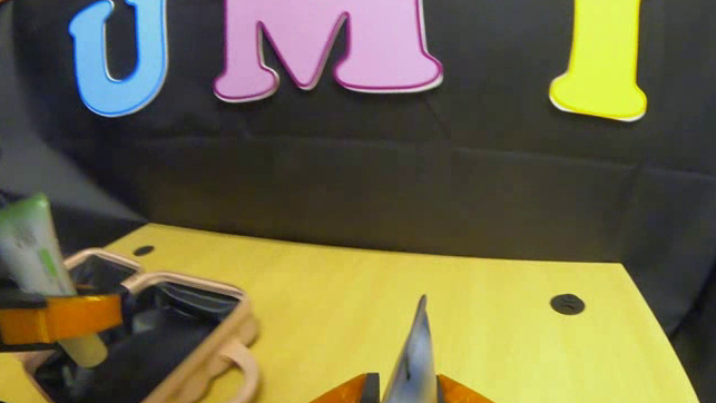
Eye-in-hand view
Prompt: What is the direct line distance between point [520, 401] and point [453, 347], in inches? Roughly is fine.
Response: 5 inches

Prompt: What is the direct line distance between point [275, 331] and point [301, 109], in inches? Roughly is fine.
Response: 14 inches

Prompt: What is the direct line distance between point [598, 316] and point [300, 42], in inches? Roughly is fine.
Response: 24 inches

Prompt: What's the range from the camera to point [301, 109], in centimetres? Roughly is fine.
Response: 52 centimetres

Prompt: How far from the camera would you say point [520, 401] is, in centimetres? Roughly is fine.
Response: 29 centimetres

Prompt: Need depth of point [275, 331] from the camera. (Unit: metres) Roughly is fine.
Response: 0.46 metres

